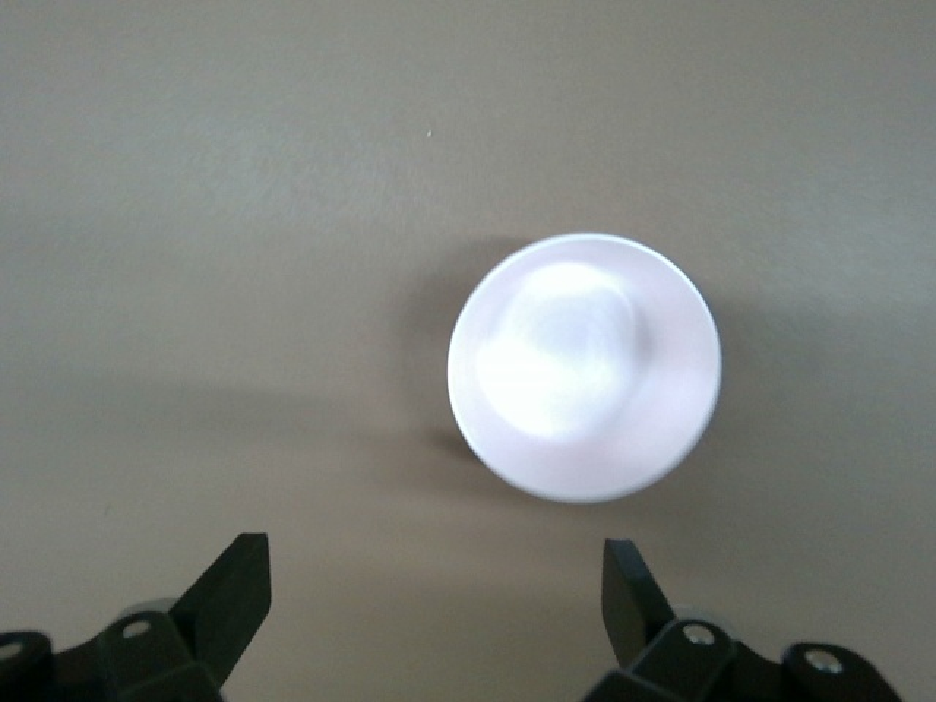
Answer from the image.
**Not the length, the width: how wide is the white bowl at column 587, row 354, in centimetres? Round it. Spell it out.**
thirteen centimetres

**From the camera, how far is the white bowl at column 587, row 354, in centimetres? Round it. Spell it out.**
twenty-nine centimetres

